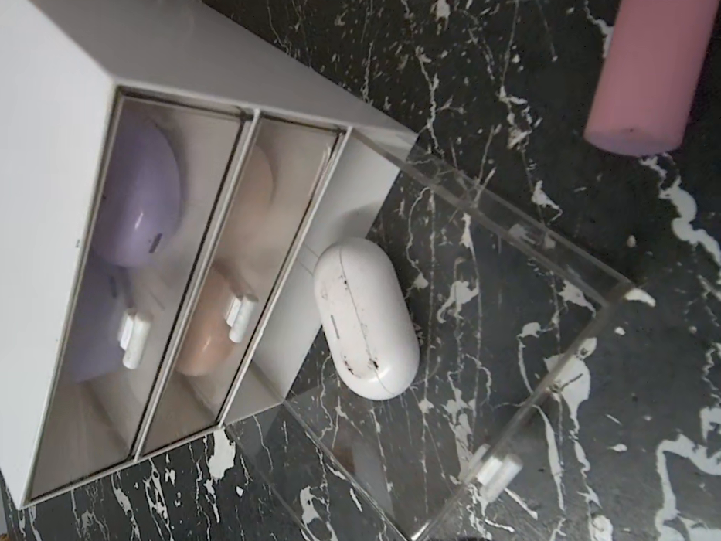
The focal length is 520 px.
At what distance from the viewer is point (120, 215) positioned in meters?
0.15

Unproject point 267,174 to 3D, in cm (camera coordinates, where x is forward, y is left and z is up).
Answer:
(18.1, 3.4, 3.2)

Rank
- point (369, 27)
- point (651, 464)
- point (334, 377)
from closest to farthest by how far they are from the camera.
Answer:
point (651, 464), point (369, 27), point (334, 377)

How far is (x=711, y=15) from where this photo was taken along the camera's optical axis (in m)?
0.17

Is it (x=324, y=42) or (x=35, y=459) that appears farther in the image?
(x=324, y=42)

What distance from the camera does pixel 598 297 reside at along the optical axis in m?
0.20

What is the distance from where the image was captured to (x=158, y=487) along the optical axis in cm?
37.3

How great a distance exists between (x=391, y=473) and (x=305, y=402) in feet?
0.19

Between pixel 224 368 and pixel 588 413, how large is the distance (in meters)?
0.14

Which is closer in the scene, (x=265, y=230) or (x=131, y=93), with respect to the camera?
(x=131, y=93)

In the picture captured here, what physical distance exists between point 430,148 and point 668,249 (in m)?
0.09

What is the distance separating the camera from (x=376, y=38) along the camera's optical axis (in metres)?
0.24

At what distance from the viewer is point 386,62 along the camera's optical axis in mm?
239

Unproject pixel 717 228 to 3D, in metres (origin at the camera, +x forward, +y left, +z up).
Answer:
(0.182, -0.107, 0.012)

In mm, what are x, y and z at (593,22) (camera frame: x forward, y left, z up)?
(194, -77, 79)

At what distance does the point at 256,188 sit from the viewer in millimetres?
183

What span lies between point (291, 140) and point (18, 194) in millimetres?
92

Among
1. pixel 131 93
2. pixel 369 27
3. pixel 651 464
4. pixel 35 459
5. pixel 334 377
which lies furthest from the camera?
pixel 334 377

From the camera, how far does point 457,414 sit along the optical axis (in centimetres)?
23.5

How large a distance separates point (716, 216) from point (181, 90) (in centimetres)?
16.5

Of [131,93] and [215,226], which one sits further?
[215,226]

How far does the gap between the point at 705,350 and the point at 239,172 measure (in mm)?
157

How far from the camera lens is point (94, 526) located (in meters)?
0.44
